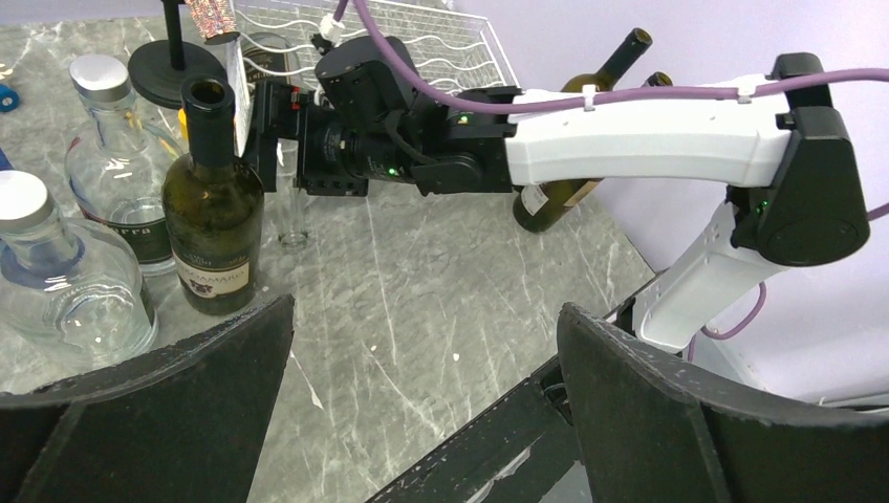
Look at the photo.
Query: Discarding the one that sits higher in the picture, which of the silver cap at (100,75) or the bottle at (214,201) is kept?
Result: The bottle
Query: Which of the silver cap at (100,75) or the bottle at (214,201) has the larger y coordinate if y increases downward in the image?
Result: The bottle
Query: Would telling the robot to swing its gripper rightward in the camera frame send it toward it or away from it, with respect to the bottle at (214,201)?
Result: Away from it
